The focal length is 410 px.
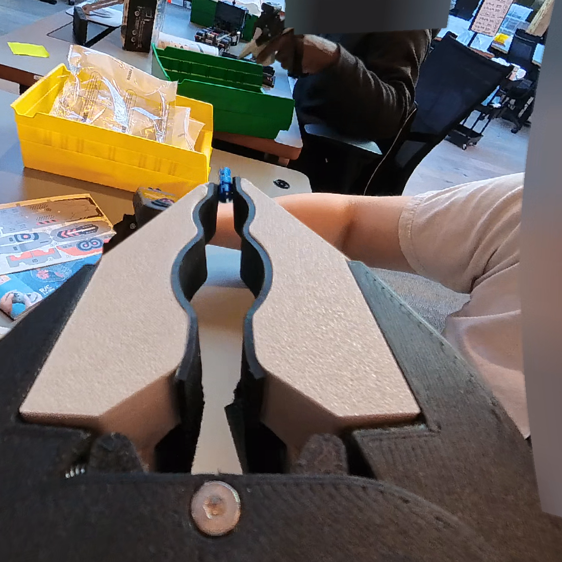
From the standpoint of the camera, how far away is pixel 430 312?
1868mm

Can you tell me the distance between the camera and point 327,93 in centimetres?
105.7

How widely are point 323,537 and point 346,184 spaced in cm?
132.2

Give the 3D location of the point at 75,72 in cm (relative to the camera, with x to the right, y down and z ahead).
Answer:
(-33.1, -33.7, 58.5)

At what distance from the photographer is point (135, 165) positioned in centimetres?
58.2

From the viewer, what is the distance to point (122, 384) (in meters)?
0.069

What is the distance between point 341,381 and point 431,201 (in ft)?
1.469

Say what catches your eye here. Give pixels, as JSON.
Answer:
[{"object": "small blue pin", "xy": [225, 187]}]

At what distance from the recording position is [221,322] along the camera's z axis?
0.504 meters

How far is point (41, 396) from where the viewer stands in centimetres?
6.6

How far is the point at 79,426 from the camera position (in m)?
0.064

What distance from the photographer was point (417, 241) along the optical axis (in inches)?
18.90

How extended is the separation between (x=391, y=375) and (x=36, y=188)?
61.7cm

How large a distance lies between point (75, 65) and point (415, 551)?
74.6 centimetres

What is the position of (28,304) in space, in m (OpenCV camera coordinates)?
(-0.268, 0.024, 0.414)
